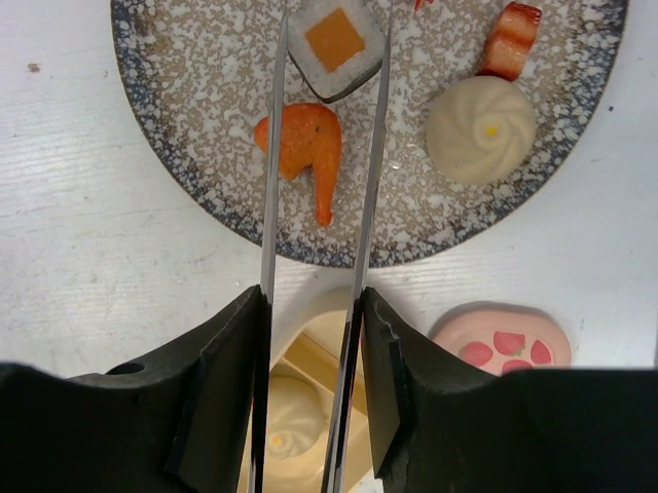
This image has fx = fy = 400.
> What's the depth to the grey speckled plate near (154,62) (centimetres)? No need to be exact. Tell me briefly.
Somewhere near 23 cm.
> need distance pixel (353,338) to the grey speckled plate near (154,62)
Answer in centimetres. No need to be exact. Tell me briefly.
About 20 cm, straight-line.
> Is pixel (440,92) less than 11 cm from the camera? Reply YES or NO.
NO.
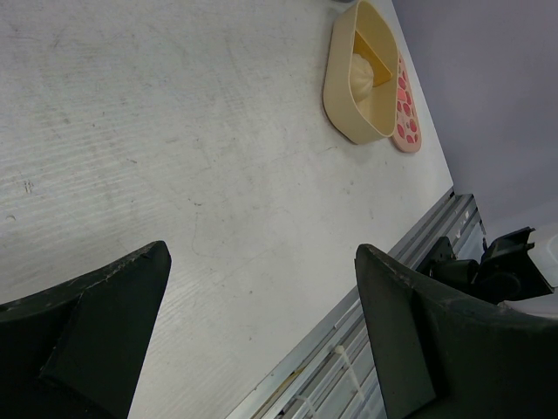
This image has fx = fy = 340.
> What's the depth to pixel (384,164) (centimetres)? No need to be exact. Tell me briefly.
Somewhere near 49 cm.
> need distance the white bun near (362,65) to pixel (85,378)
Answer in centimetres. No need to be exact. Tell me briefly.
About 43 cm, straight-line.
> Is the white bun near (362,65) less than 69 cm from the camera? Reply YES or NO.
YES.
